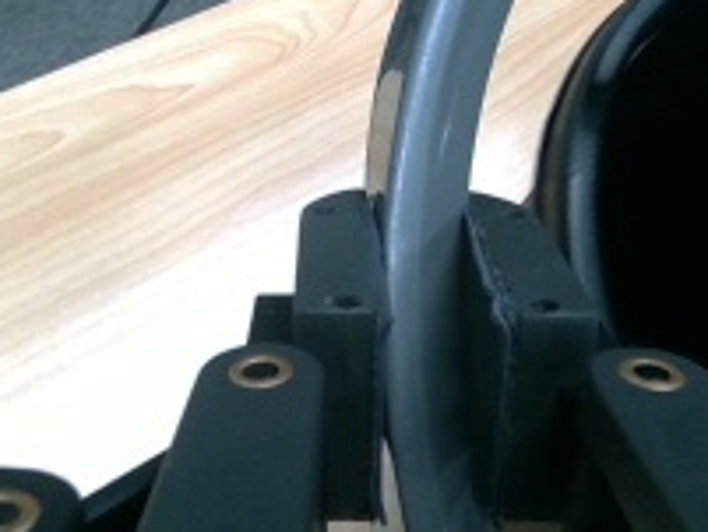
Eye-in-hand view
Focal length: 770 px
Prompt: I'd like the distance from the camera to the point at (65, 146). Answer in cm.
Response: Looking through the camera, the point at (65, 146) is about 45.0 cm away.

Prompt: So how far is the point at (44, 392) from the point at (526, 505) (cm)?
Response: In the real scene, the point at (44, 392) and the point at (526, 505) are separated by 36.0 cm, point to point.

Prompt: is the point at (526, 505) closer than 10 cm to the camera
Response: Yes.

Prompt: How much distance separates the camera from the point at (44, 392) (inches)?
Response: The distance from the camera to the point at (44, 392) is 15.6 in.

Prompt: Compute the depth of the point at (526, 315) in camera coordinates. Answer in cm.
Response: The point at (526, 315) has a depth from the camera of 7.9 cm.

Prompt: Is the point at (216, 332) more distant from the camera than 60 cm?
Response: No.

